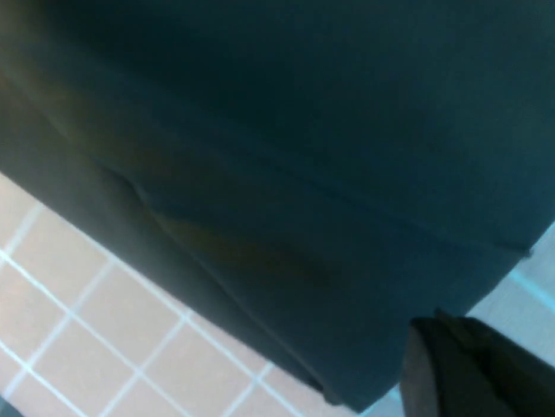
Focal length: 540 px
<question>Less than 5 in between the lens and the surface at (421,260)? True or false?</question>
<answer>False</answer>
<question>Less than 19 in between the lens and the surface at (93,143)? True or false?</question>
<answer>True</answer>
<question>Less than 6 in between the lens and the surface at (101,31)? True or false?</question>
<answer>False</answer>
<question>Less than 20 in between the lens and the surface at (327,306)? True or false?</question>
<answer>True</answer>
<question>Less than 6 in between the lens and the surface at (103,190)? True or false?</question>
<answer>False</answer>
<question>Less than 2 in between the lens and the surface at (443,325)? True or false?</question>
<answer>False</answer>
